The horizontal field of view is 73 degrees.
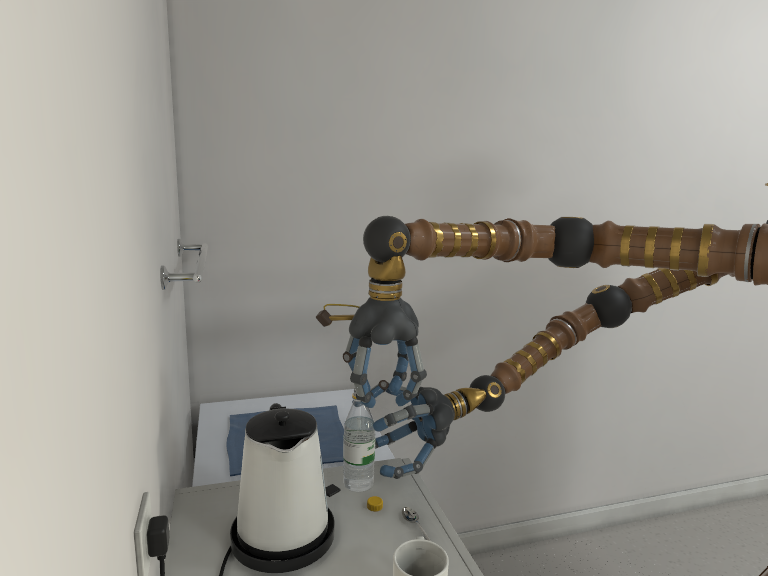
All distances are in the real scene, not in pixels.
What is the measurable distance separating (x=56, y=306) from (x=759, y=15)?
2.376 meters

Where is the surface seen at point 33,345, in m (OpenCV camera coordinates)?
(-0.227, 0.037, 0.336)

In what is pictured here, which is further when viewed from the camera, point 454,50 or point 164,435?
point 454,50

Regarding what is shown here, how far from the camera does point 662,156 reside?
186.6 centimetres

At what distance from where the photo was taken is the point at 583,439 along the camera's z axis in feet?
6.742

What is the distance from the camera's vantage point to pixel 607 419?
2068mm

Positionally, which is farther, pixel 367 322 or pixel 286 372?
pixel 286 372

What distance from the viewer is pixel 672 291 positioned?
1.261m

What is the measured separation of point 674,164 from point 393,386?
1.518m

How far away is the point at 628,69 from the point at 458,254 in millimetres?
1243

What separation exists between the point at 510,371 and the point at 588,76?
1.107 metres

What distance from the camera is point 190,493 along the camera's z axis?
1.034 metres

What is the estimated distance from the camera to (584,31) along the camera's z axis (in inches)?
65.82

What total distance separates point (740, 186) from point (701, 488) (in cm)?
132.1

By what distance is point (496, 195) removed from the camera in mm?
1710

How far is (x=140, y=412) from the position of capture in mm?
715

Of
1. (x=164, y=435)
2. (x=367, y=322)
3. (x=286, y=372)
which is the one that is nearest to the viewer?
(x=367, y=322)

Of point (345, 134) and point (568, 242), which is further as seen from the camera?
point (345, 134)

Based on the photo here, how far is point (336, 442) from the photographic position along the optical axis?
4.371 ft

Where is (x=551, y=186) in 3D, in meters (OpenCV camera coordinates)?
(0.569, -0.345, 1.762)

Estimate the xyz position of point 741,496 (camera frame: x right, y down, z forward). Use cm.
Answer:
(165.0, 96.2, 239.2)

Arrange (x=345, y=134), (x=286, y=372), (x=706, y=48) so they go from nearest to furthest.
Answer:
(x=345, y=134)
(x=286, y=372)
(x=706, y=48)

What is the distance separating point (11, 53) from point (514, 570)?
2130mm
